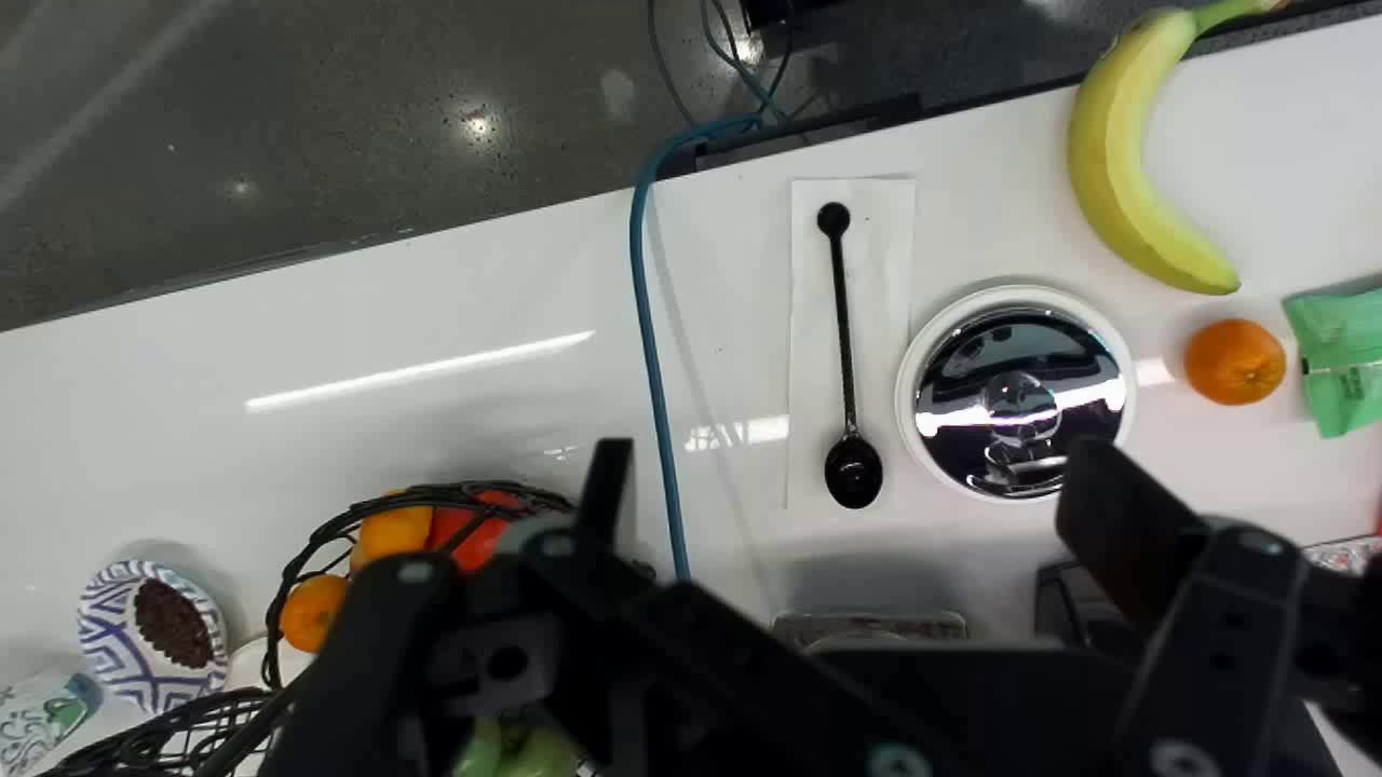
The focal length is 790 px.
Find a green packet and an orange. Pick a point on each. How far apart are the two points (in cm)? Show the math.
Green packet: at (1344, 362), depth ≈ 47.3 cm
Orange: at (1236, 363), depth ≈ 46.6 cm
Gap across the image ≈ 6.9 cm
Depth gap = 47.3 - 46.6 = 0.7 cm
Total distance = √(gap across the image² + depth gap²) = √(6.9² + 0.7²) = 6.9 cm
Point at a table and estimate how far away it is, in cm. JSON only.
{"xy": [497, 264], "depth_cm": 57.9}
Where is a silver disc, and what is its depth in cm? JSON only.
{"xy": [1018, 393], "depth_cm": 50.5}
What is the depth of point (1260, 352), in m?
0.464
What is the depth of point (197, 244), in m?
1.567
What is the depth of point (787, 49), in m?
1.241
